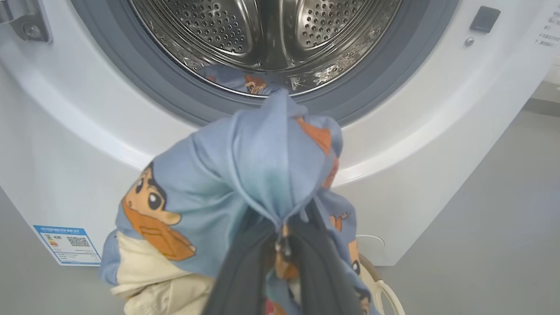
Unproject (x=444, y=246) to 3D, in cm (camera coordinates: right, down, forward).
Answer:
(34.5, 18.5, 59.0)

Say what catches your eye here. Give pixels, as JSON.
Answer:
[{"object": "clothes", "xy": [243, 176]}]

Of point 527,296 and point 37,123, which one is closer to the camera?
point 37,123

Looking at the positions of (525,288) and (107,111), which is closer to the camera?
(107,111)

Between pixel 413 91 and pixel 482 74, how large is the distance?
69mm

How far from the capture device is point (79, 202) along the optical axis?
13.48 inches

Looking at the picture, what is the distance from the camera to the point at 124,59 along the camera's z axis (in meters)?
0.243

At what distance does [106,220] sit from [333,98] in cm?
32.0

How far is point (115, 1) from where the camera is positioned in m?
0.219

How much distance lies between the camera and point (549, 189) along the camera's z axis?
2.554 ft

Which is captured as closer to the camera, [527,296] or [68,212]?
[68,212]

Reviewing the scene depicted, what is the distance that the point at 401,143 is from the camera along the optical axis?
1.070ft

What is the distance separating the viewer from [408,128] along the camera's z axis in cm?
31.7

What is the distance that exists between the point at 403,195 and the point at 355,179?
0.273 feet

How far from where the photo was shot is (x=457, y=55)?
0.857 ft

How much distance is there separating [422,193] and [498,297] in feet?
1.090

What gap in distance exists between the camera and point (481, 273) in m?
0.551

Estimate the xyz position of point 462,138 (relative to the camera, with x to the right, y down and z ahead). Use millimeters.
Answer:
(210, -22, 315)
